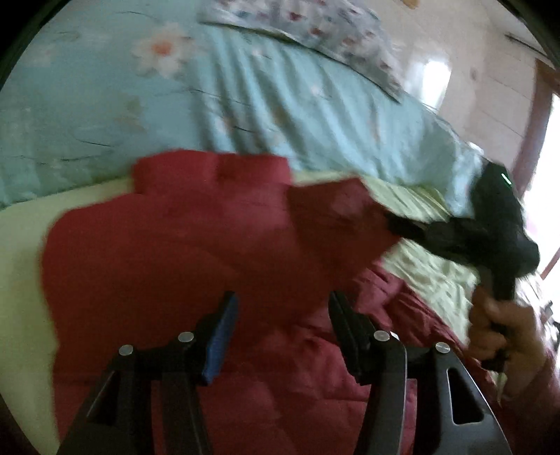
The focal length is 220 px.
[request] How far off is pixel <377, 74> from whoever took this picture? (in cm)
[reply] about 44.3 centimeters
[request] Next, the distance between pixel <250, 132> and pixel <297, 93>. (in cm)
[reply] about 13.0 centimeters
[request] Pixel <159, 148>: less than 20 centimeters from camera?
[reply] no
